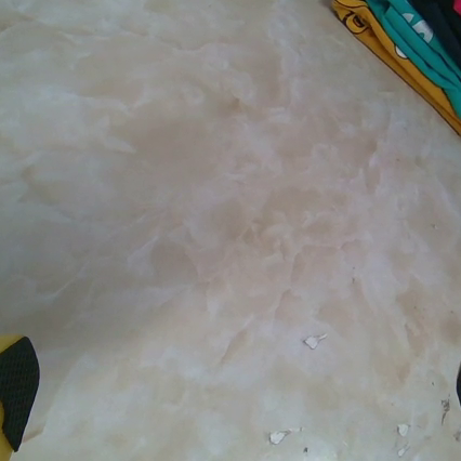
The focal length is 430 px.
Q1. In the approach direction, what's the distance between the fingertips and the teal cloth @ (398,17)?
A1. Close to 32.0 cm.

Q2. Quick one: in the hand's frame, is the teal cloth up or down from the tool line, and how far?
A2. It's 5.7 cm up.

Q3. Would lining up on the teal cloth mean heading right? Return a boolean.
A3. True

